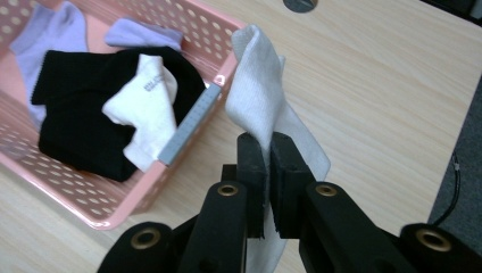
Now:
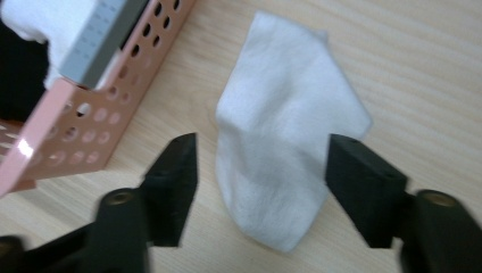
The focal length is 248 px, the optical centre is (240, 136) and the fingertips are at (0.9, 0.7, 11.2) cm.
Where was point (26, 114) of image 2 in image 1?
[108, 172]
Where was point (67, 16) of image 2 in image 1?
[150, 115]
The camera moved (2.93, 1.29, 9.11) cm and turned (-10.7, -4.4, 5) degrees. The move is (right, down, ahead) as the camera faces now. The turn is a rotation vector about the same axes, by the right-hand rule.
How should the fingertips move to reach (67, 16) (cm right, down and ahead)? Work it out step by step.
Same point in image 1: (150, 115)
Lens distortion: small
Corrected for the turn = (150, 115) rotated by (10.7, 4.4, -5) degrees = (165, 76)
Shift in x = 165 - 67 = 98 px
Pixels from centre = 165 - 240 = -75 px
Depth = (focal length × move right - pixels from centre × move ahead) / shift = (248 × 2.93 - (-75) × 9.11) / 98 = (726.64 - (-683.25)) / 98 = 1409.89 / 98 = 14.4 cm
Right of the camera = (x - centre x) × depth / focal length = (67 - 240) × 14.4 / 248 = -10.0 cm
Down from the camera = (y - centre y) × depth / focal length = (16 - 136) × 14.4 / 248 = -7.0 cm
From the fingertips = (right, down, depth) - fingertips = (-10.0, -7.0, 14.4) - (0.9, 0.7, 11.2) = (-10.9, -7.7, 3.2) cm
Would the fingertips close on that exact spot? no
